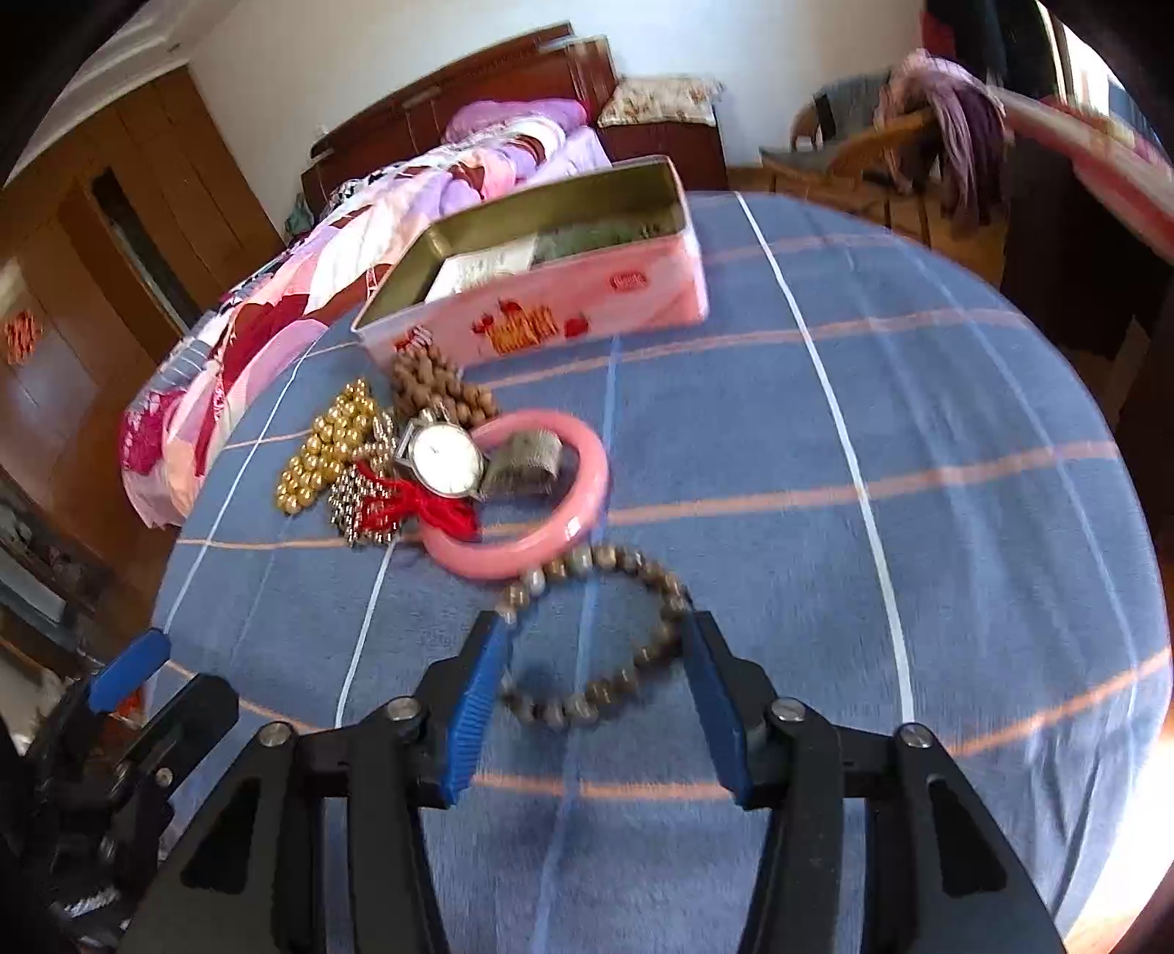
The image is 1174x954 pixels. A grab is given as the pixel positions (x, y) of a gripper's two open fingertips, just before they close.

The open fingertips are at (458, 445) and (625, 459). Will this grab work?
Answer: No

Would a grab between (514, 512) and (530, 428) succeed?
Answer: Yes

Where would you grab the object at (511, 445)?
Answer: [[516, 523], [550, 416]]

